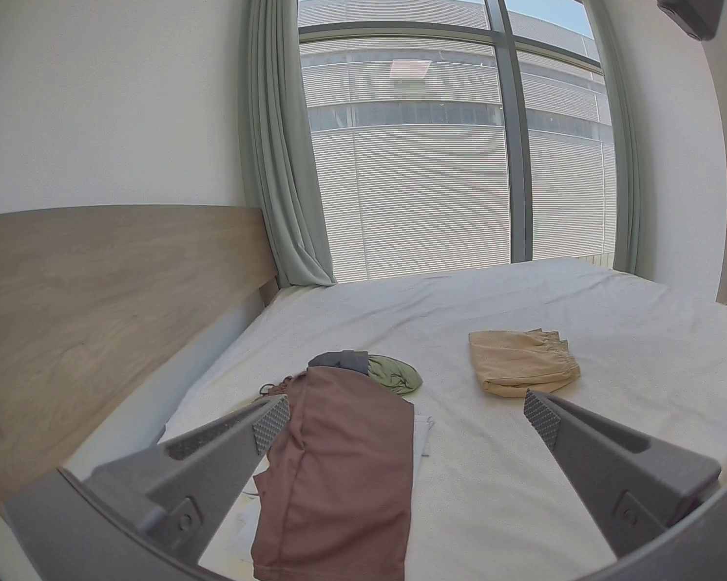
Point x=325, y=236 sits 141.2 cm from the camera.
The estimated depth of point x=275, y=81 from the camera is 109.0 cm.
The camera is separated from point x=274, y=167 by 123.2 cm.
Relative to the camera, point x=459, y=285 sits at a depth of 120.0 cm.
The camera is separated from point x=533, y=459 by 30.5 cm.
